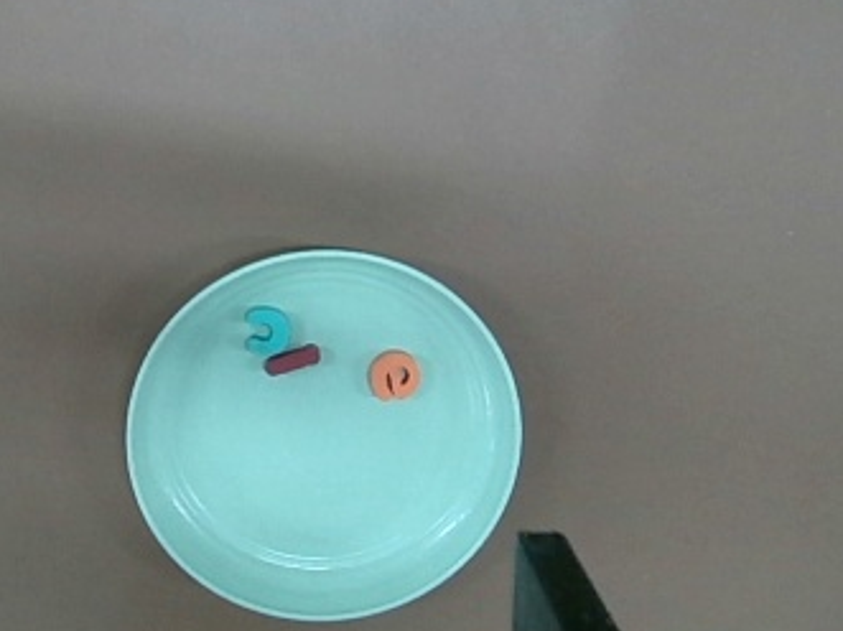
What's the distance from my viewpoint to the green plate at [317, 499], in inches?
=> Estimated at 20.5 inches.
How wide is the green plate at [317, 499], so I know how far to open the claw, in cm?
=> That'd be about 19.7 centimeters.
